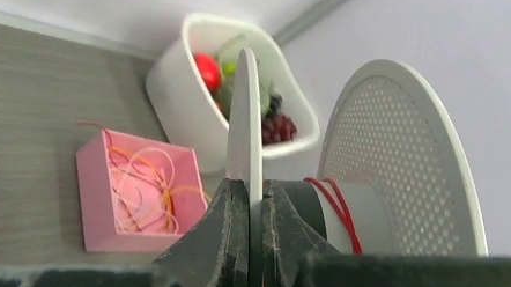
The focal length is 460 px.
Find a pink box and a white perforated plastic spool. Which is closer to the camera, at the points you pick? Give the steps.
Pink box: pixel (104, 220), depth ≈ 57.1 cm
White perforated plastic spool: pixel (392, 139), depth ≈ 18.6 cm
Depths: 18.6 < 57.1
Closer to the camera: white perforated plastic spool
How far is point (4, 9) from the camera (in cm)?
68.6
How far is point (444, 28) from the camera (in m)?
0.857
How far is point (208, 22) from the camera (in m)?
0.845
